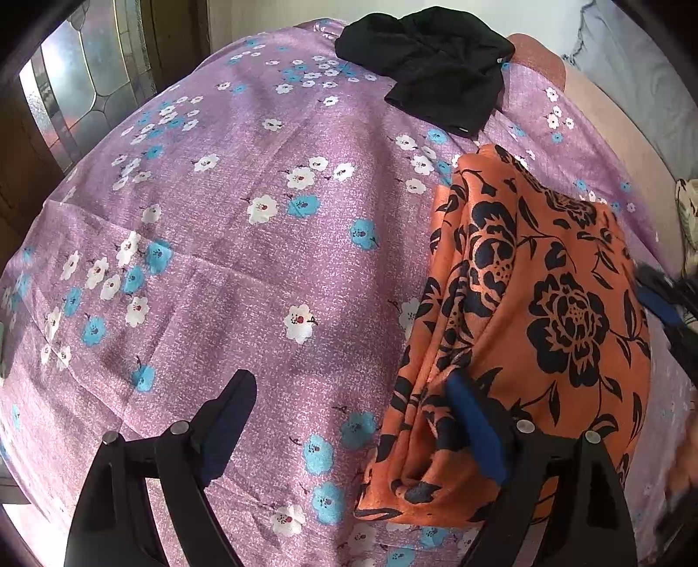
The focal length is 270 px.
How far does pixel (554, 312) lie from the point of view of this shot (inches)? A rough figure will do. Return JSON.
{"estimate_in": 4}
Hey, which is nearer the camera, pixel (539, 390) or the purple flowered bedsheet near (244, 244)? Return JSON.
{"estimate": "pixel (539, 390)"}
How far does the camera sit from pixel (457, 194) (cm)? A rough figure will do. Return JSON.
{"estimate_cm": 15}
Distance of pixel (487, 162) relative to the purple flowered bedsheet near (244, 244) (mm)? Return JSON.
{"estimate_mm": 169}
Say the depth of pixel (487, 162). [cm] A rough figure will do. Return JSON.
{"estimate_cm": 14}
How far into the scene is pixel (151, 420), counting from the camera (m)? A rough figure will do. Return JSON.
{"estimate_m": 0.11}
